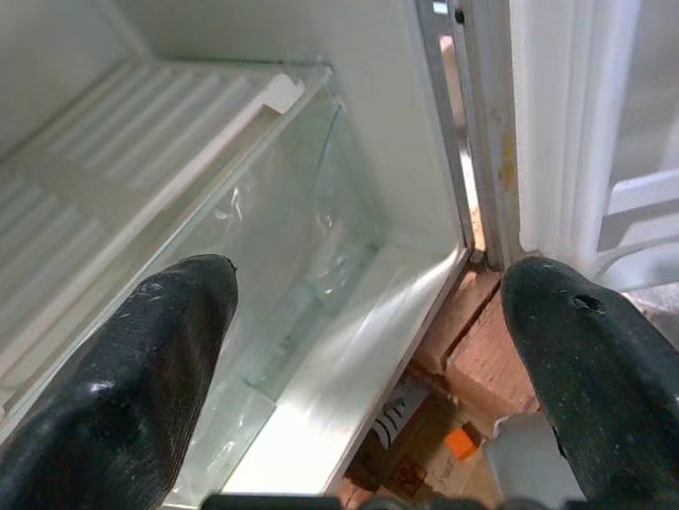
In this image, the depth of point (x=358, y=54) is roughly 325 mm.
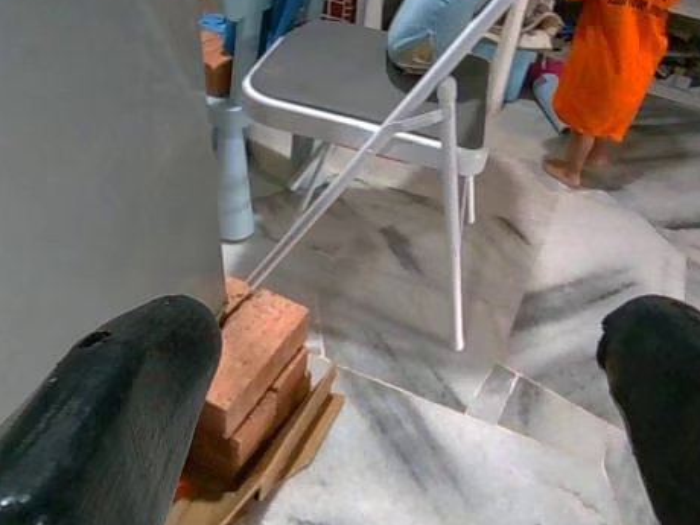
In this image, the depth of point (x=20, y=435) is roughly 62 mm.
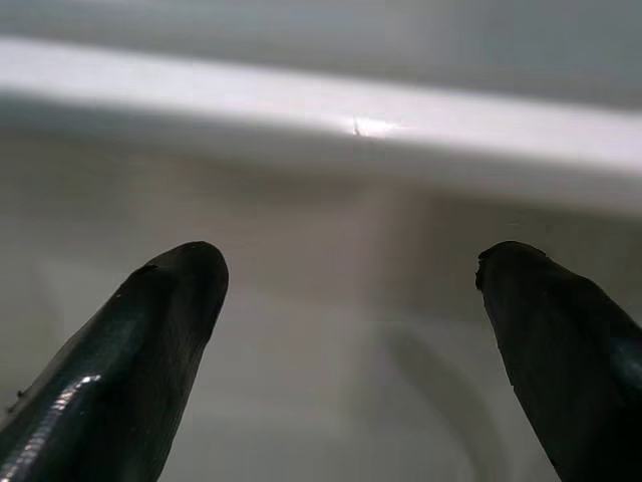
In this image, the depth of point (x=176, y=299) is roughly 71 mm.
